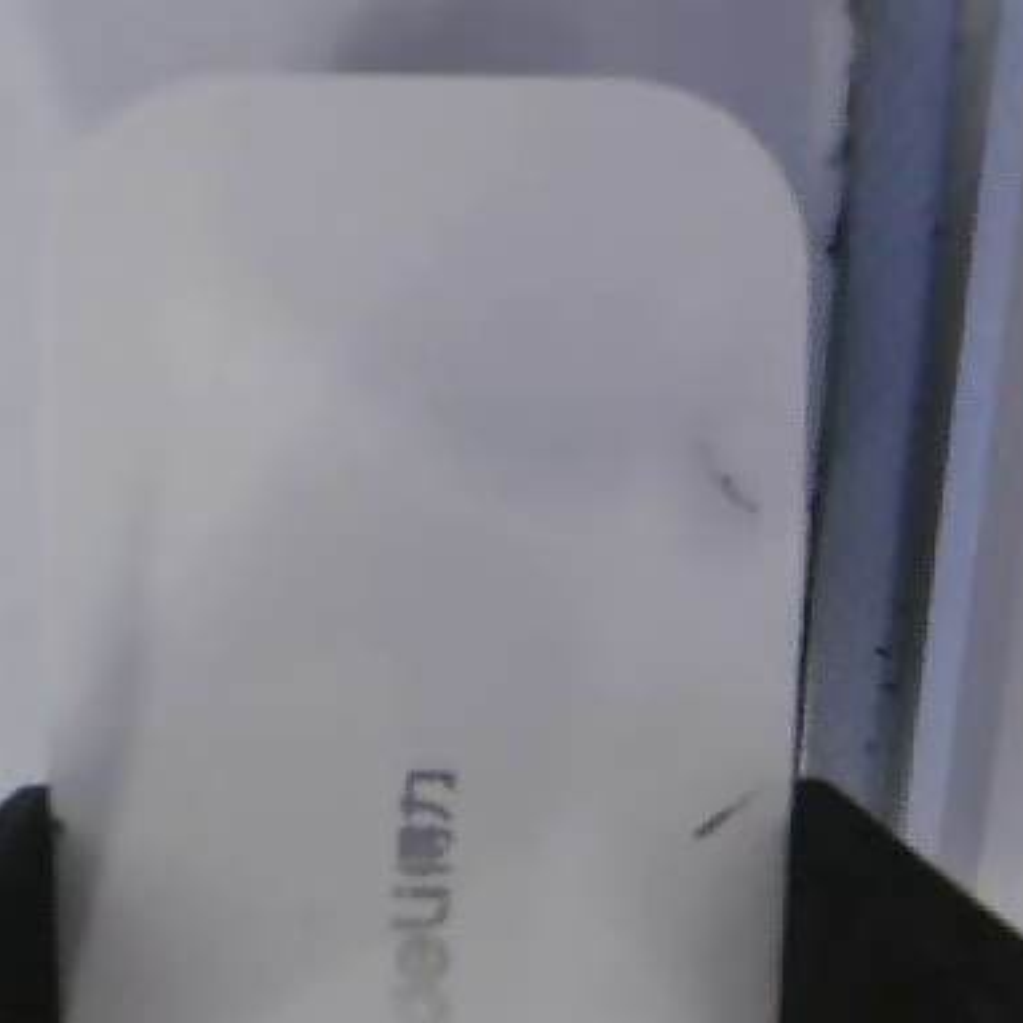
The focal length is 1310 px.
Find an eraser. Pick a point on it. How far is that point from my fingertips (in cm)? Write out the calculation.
Where the fingertips would meet: at (415, 867), depth ≈ 12.1 cm
Eraser: at (423, 588), depth ≈ 10.2 cm
Ahead = object depth - fingertip depth = 10.2 - 12.1 = -1.9 cm
Right of the fingertips ≈ 0.1 cm
Down from the fingertips ≈ -2.6 cm
Distance = √(ahead² + right² + down²) = √((-1.9)² + 0.1² + (-2.6)²) = 3.2 cm
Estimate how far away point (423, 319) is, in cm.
10.0
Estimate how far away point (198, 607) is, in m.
0.10
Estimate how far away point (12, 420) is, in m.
0.15
